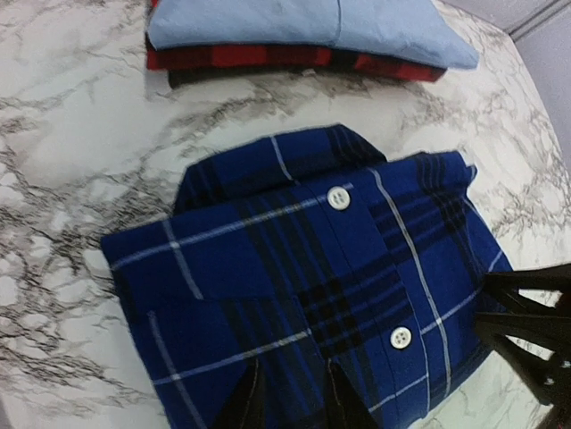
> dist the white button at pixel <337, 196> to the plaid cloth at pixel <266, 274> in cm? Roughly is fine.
6cm
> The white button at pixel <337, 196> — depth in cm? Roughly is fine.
17cm
